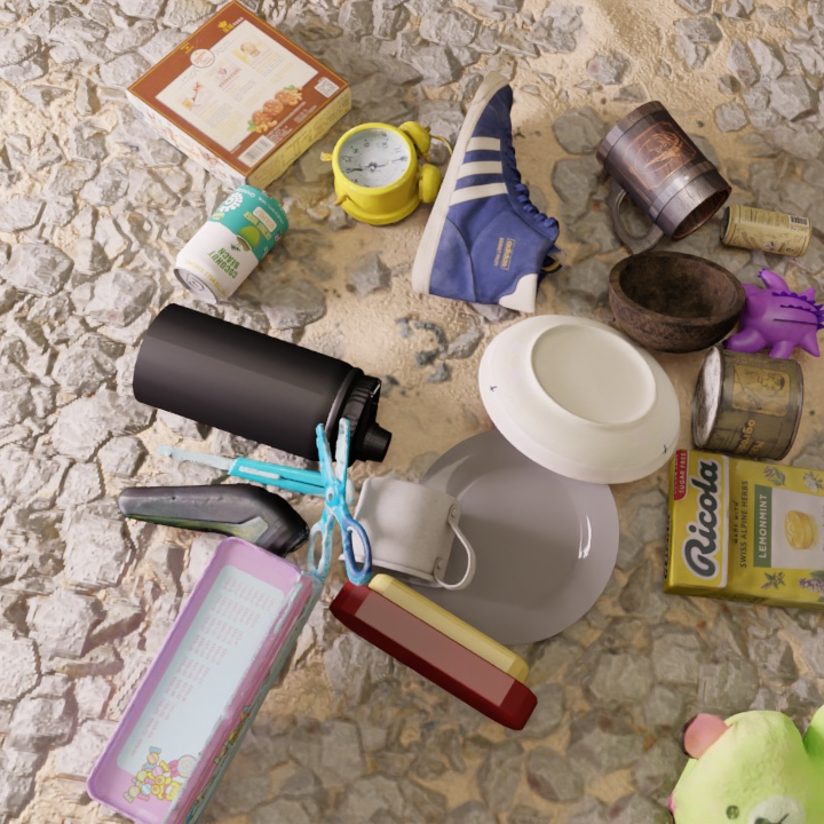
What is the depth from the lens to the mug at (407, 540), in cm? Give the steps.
Opposite edges: (353, 514), (460, 514)
Actual span parallel to the image plane ~ 8.3 cm
Apparent span = 460 - 353 = 107 px
Focal length ~ 1050 px
Depth = focal length * actual span / apparent span = 1050 * 8.3 / 107 = 81.4 cm
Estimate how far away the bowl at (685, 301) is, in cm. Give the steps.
Opposite edges: (608, 298), (745, 298)
Actual span parallel to the image plane ~ 12.3 cm
Apparent span = 745 - 608 = 137 px
Depth = focal length * actual span / apparent span = 1050 * 12.3 / 137 = 94.3 cm
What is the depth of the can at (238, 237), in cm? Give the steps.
Opposite edges: (274, 199), (192, 295)
Actual span parallel to the image plane ~ 11.0 cm
Apparent span = sqrt((274 - 192)**2 + (295 - 199)**2) = 126 px
Depth = focal length * actual span / apparent span = 1050 * 11.0 / 126 = 91.7 cm
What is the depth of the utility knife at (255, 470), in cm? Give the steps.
Opposite edges: (158, 454), (354, 489)
Actual span parallel to the image plane ~ 16.5 cm
Apparent span = sqrt((354 - 158)**2 + (489 - 454)**2) = 199 px
Depth = focal length * actual span / apparent span = 1050 * 16.5 / 199 = 87.1 cm
